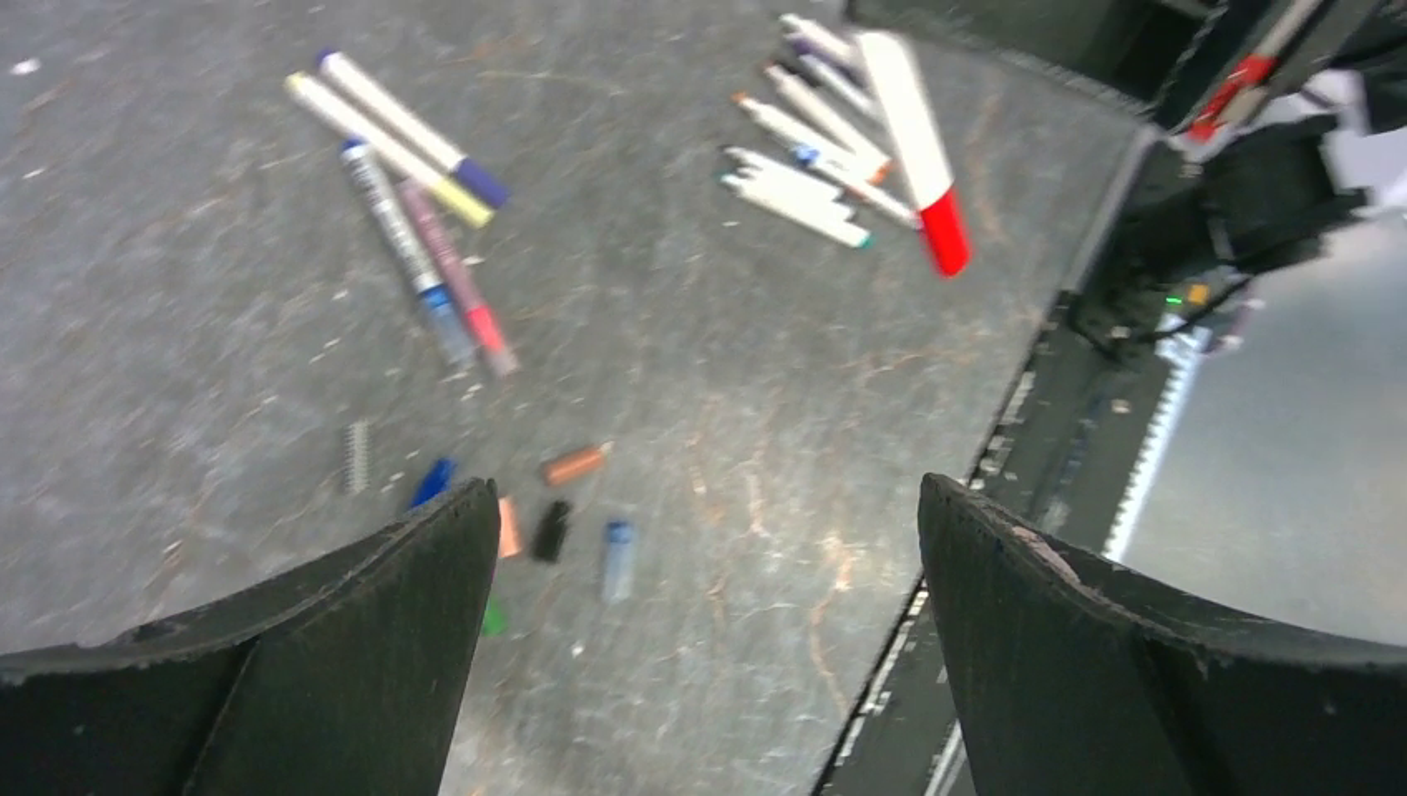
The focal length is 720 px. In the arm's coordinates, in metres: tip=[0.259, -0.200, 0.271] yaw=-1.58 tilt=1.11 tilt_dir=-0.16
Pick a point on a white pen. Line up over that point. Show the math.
White pen: at (833, 228)
Spot straight below the gripper: (579, 527)
Error right in the image ~ 0.158 m
Error up in the image ~ 0.192 m
Image right, in the arm's axes = (cos(yaw), sin(yaw)) = (cos(-1.58), sin(-1.58)) = (-0.009, -1.000)
Image up, in the arm's axes = (-sin(yaw), cos(yaw)) = (1.000, -0.009)
Move = error right * image right + error up * image up = 0.158 * (-0.009, -1.000) + 0.192 * (1.000, -0.009) = (0.191, -0.160) m
Goal = tip + move = (0.259, -0.200) + (0.191, -0.160) = (0.450, -0.360) m
Distance to move = sqrt(0.191**2 + (-0.160)**2) = 0.249 m
Lined up already (within 0.02 m)? 0.249 >= 0.02, so no
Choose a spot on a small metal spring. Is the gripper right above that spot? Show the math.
Small metal spring: at (359, 431)
Spot straight below the gripper: (579, 527)
Error right in the image ~ -0.114 m
Error up in the image ~ 0.048 m
Image right, in the arm's axes = (cos(yaw), sin(yaw)) = (cos(-1.58), sin(-1.58)) = (-0.009, -1.000)
Image up, in the arm's axes = (-sin(yaw), cos(yaw)) = (1.000, -0.009)
Move = error right * image right + error up * image up = -0.114 * (-0.009, -1.000) + 0.048 * (1.000, -0.009) = (0.049, 0.114) m
Goal = tip + move = (0.259, -0.200) + (0.049, 0.114) = (0.308, -0.086) m
Distance to move = sqrt(0.049**2 + 0.114**2) = 0.124 m
Lined up (within 0.02 m)? 0.124 >= 0.02, so no
